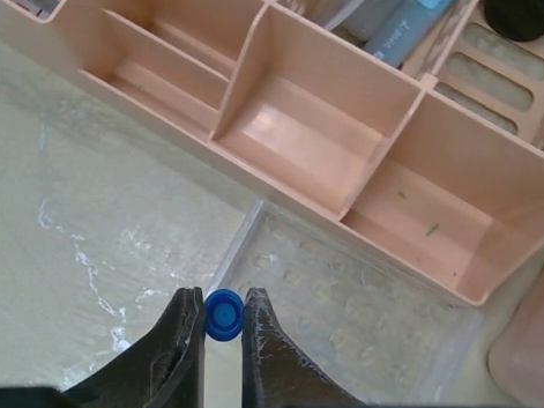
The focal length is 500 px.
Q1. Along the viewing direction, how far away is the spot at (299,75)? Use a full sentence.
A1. Seen from the camera, the spot at (299,75) lies at a depth of 27.1 cm.

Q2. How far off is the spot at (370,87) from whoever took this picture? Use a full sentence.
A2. Judging by eye, the spot at (370,87) is 24.2 cm from the camera.

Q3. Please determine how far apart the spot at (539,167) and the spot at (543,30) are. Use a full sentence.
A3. Going straight from the spot at (539,167) to the spot at (543,30) covers 11.7 cm.

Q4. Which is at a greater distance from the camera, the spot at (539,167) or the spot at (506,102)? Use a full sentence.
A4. Between the spot at (539,167) and the spot at (506,102), the object deeper in the scene is the spot at (506,102).

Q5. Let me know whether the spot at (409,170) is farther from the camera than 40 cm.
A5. No.

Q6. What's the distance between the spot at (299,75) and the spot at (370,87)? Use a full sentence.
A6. The spot at (299,75) and the spot at (370,87) sit about 4.5 cm from each other.

